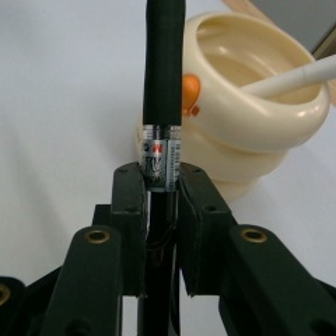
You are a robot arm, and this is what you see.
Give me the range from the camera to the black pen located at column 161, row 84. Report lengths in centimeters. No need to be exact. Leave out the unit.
9

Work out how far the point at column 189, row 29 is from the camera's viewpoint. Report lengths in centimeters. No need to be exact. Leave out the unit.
17

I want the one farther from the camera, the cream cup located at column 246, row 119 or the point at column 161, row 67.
cream cup located at column 246, row 119

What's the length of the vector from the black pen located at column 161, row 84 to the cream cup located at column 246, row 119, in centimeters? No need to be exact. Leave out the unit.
8

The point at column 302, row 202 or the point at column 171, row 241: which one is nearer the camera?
point at column 171, row 241

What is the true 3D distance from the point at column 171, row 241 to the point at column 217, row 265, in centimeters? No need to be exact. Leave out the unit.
2

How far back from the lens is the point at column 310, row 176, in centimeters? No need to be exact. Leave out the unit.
29

